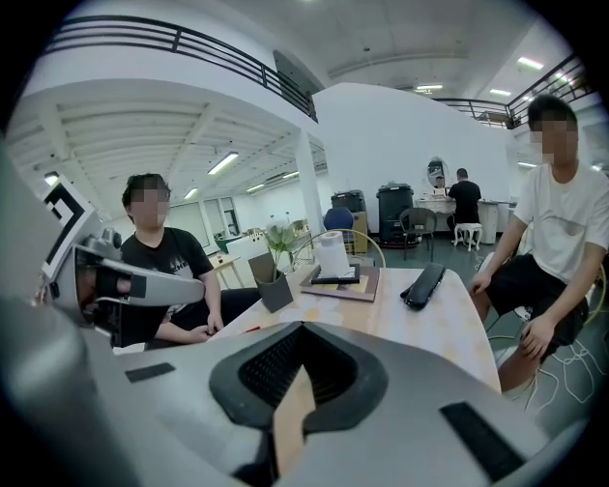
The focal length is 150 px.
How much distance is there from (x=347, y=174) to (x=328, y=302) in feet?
9.78

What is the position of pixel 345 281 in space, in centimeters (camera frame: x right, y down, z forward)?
(12.1, 11.2, 41.0)

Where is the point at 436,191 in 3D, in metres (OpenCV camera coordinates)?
(2.434, -0.977, 2.073)

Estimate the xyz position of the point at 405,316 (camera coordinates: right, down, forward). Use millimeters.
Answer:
(232, 166, 272)

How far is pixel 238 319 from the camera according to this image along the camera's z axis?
0.39 m

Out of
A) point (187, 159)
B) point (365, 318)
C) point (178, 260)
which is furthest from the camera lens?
point (187, 159)

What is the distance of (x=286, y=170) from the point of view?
177.21 inches

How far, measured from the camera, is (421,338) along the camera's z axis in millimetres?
205

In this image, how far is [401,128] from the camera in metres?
2.03

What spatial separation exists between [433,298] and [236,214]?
514.4 cm

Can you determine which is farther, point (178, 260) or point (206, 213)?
point (206, 213)

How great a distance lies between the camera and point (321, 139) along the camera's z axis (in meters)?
2.83

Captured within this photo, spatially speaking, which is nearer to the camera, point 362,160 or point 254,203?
point 362,160

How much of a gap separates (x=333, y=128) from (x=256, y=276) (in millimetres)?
3460

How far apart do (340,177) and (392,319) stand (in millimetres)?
3075

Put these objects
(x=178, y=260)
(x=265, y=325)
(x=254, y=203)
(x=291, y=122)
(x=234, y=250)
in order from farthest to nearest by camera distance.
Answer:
(x=254, y=203), (x=234, y=250), (x=291, y=122), (x=178, y=260), (x=265, y=325)

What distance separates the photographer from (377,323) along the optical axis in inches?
11.08

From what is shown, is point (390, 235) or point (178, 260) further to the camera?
point (390, 235)

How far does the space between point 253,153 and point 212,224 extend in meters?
2.77

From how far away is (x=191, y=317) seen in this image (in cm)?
51.8

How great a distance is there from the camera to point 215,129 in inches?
69.80

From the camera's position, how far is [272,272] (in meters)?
0.45

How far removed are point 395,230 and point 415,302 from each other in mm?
2236
